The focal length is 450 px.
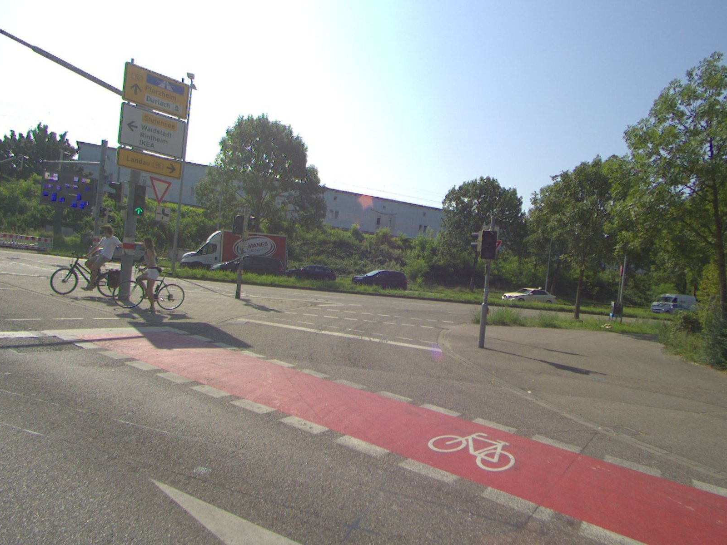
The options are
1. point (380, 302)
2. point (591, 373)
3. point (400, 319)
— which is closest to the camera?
point (591, 373)

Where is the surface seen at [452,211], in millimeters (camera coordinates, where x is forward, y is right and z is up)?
(47083, 9404, 6174)

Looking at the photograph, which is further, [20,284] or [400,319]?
[400,319]

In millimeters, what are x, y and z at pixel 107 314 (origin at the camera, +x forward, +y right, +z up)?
(10099, -5616, -888)

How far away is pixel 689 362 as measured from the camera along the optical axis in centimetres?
1199

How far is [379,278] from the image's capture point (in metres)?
31.0

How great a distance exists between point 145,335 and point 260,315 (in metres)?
5.33

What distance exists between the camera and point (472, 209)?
45.5 m

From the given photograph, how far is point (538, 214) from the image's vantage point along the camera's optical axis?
2442cm

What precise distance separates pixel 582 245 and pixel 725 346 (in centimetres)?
1571

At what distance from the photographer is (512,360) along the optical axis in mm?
10371

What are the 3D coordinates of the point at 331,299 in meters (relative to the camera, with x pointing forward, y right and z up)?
(22.17, -1.59, -1.28)

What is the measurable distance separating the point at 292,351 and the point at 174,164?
7.48m

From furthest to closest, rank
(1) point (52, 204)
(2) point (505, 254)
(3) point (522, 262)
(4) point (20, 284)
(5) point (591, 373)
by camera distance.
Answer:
1. (3) point (522, 262)
2. (2) point (505, 254)
3. (1) point (52, 204)
4. (4) point (20, 284)
5. (5) point (591, 373)

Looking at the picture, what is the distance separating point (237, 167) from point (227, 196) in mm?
3444

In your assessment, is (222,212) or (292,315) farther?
(222,212)

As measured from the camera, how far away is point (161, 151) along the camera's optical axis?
41.6ft

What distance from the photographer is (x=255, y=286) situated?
979 inches

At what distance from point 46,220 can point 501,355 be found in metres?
43.3

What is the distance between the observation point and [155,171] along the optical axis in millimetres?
12614

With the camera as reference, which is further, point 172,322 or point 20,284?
point 20,284

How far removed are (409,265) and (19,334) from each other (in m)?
43.9

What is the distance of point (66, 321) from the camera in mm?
8513
